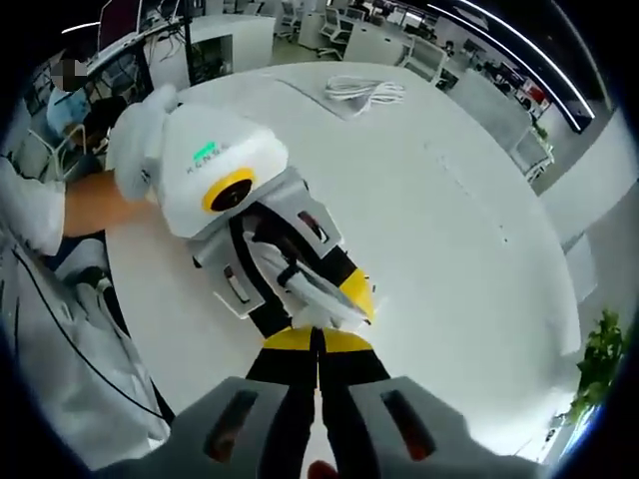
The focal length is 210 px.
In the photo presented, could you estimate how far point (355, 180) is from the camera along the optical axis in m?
0.287

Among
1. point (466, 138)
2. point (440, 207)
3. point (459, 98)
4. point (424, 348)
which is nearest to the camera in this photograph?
point (424, 348)

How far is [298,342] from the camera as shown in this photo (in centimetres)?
9.3

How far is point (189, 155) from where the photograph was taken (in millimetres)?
67

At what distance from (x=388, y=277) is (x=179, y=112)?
245mm

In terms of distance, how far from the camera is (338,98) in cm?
36.5

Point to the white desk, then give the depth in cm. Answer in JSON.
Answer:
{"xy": [469, 230], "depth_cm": 29.8}

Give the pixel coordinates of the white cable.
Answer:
(305,286)

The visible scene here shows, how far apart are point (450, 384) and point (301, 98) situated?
55.5 cm

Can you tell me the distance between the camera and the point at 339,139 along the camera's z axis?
0.321 meters

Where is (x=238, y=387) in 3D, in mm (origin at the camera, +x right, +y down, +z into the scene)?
(-27, 50, 53)

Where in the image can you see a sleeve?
(32,208)

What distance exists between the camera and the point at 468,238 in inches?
11.41

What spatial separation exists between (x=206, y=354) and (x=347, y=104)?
1.604 ft

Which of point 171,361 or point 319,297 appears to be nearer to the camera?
point 319,297

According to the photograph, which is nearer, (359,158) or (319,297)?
(319,297)

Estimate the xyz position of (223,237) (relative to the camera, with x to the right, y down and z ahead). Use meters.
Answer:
(-0.063, -0.001, 0.130)

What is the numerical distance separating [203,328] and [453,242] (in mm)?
350

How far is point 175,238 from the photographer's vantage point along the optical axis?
0.204m

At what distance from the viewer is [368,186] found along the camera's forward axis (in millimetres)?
287
